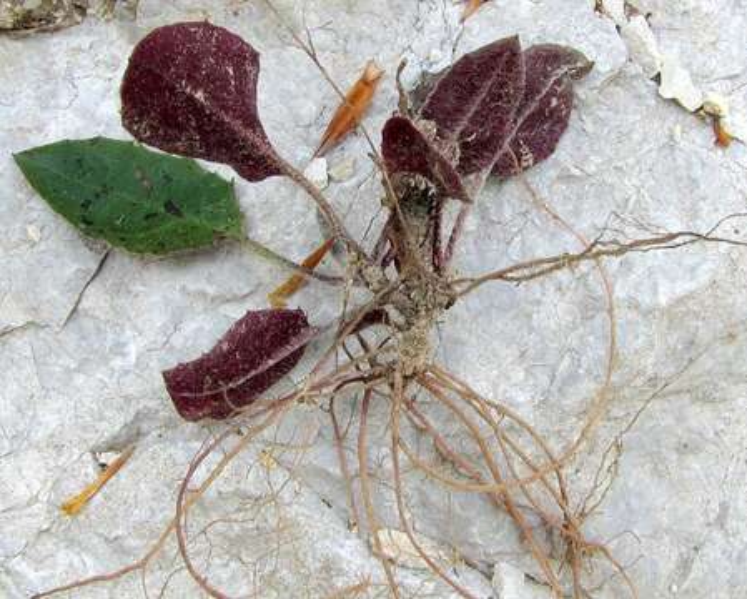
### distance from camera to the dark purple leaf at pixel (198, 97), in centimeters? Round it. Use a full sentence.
Relative to the camera, the dark purple leaf at pixel (198, 97) sits at a depth of 39 centimeters.

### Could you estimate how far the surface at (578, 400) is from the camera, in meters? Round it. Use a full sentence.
The range from the camera to the surface at (578, 400) is 0.42 meters.

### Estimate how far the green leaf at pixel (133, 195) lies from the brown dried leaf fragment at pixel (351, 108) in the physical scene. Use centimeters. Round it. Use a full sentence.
The direct distance between the brown dried leaf fragment at pixel (351, 108) and the green leaf at pixel (133, 195) works out to 5 centimeters.

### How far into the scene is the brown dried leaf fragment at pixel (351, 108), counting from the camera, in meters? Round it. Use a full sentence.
Measured from the camera, the brown dried leaf fragment at pixel (351, 108) is 0.43 meters away.

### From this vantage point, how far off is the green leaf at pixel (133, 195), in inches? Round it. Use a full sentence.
Relative to the camera, the green leaf at pixel (133, 195) sits at a depth of 16 inches.

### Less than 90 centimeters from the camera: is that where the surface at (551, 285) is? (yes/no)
yes

